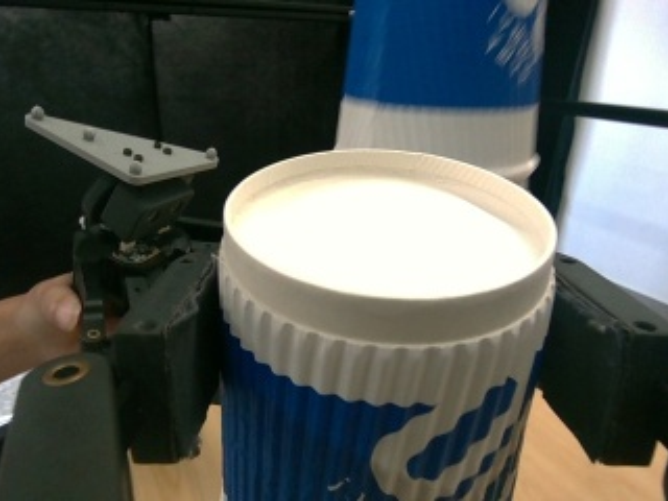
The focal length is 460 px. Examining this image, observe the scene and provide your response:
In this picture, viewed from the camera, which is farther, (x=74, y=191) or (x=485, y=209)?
(x=74, y=191)

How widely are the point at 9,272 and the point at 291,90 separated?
34.58 inches

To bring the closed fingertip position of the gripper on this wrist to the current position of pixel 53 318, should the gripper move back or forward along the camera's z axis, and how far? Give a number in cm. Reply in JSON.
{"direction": "forward", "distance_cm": 13.5}

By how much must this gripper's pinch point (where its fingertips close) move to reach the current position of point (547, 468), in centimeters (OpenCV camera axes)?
(16.2, 16.7, 24.7)

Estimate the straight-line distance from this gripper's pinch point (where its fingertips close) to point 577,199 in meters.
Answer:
1.94

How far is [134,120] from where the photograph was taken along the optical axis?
1.16m

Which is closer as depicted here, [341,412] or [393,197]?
[341,412]

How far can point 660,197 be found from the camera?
155.0cm

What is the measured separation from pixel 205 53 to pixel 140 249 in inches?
42.97

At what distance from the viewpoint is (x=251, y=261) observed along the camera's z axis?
66 millimetres

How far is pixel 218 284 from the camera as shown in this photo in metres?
0.08

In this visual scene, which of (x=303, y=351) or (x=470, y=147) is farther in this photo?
(x=470, y=147)

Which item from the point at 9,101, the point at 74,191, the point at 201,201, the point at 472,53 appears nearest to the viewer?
the point at 472,53

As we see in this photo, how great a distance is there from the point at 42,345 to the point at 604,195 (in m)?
1.87

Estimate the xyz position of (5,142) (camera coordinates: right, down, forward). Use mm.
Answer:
(-744, -243, 1018)

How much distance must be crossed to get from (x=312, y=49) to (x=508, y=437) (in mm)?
1356

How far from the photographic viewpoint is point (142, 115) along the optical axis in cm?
117.2

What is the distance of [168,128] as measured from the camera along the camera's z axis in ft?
3.99

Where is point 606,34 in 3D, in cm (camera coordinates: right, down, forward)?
(83.2, -66.0, 137.5)

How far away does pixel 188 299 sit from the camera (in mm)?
75

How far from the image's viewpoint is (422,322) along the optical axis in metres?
0.06

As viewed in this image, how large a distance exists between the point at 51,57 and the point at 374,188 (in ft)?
3.93

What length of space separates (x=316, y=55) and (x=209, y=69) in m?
0.31

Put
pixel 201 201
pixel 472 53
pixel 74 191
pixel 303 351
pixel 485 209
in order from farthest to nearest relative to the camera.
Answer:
pixel 201 201 > pixel 74 191 > pixel 472 53 > pixel 485 209 > pixel 303 351

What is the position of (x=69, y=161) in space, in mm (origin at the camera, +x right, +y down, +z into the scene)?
(-645, -217, 1101)

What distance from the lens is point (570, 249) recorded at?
6.093 ft

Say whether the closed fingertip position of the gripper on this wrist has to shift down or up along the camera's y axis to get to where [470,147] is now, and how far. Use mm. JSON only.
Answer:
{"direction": "up", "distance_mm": 42}
